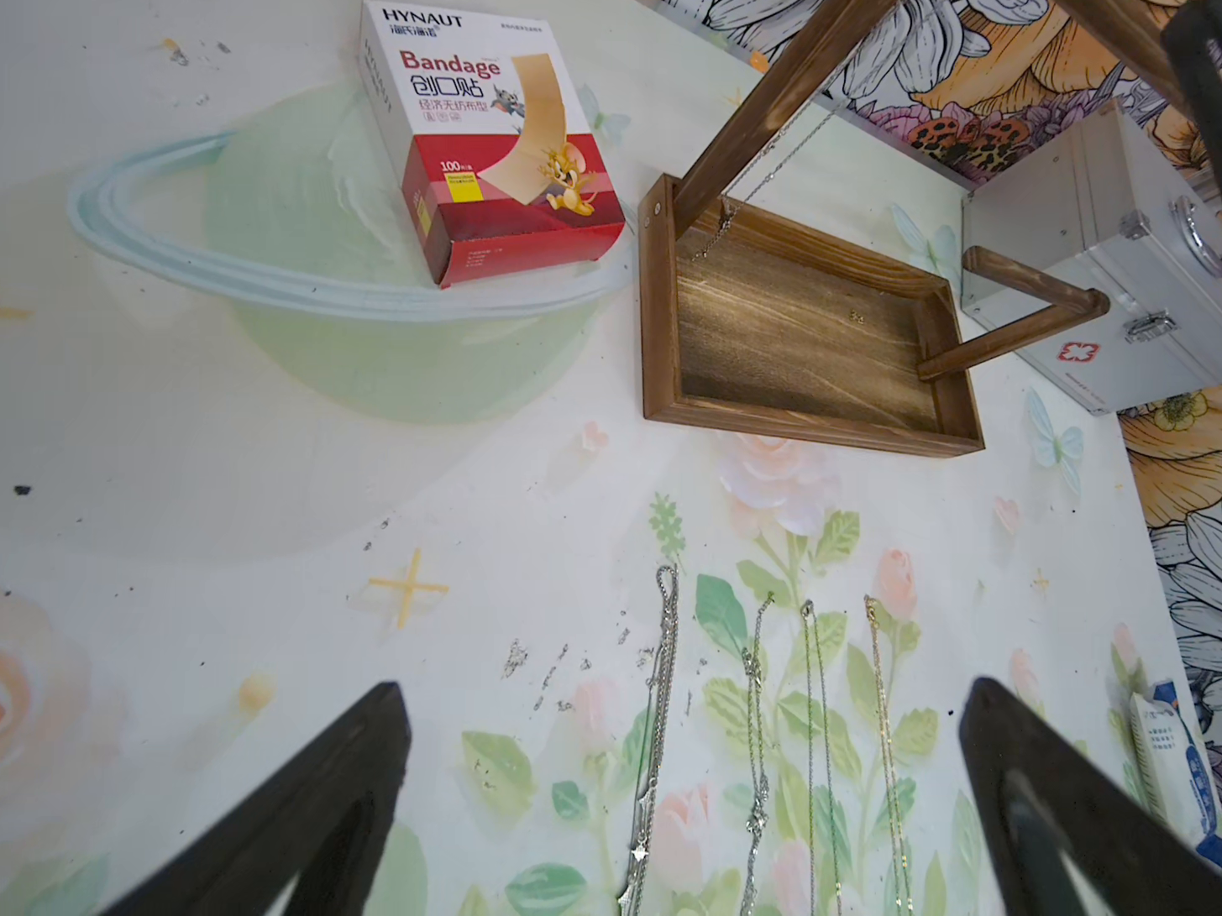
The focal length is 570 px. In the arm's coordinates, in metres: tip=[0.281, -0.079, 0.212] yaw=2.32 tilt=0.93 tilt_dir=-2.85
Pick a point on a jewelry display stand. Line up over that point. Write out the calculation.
Jewelry display stand: pixel (794, 336)
Going straight down, the gripper lands at: (463, 647)
Error right in the picture ~ 0.221 m
Error up in the picture ~ 0.203 m
Picture right, in the arm's axes = (cos(yaw), sin(yaw)) = (cos(2.32), sin(2.32)) = (-0.681, 0.732)
Picture up, in the arm's axes = (-sin(yaw), cos(yaw)) = (-0.732, -0.681)
Move = error right * picture right + error up * picture up = 0.221 * (-0.681, 0.732) + 0.203 * (-0.732, -0.681) = (-0.299, 0.024) m
Goal = tip + move = (0.281, -0.079) + (-0.299, 0.024) = (-0.018, -0.055) m
Distance to move = sqrt((-0.299)**2 + 0.024**2) = 0.300 m
Lined up before moving (within 0.02 m)? 0.300 >= 0.02, so no
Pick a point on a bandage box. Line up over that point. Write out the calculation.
Bandage box: pixel (496, 144)
Going straight down, the gripper lands at: (463, 647)
Error right in the picture ~ -0.018 m (measured in the arm's xy plane; from this camera angle, the point appears right of the landing spot)
Error up in the picture ~ 0.236 m
Picture right, in the arm's axes = (cos(yaw), sin(yaw)) = (cos(2.32), sin(2.32)) = (-0.681, 0.732)
Picture up, in the arm's axes = (-sin(yaw), cos(yaw)) = (-0.732, -0.681)
Move = error right * picture right + error up * picture up = -0.018 * (-0.681, 0.732) + 0.236 * (-0.732, -0.681) = (-0.160, -0.174) m
Goal = tip + move = (0.281, -0.079) + (-0.160, -0.174) = (0.121, -0.253) m
Distance to move = sqrt((-0.160)**2 + (-0.174)**2) = 0.236 m
Lined up before moving (within 0.02 m)? 0.236 >= 0.02, so no
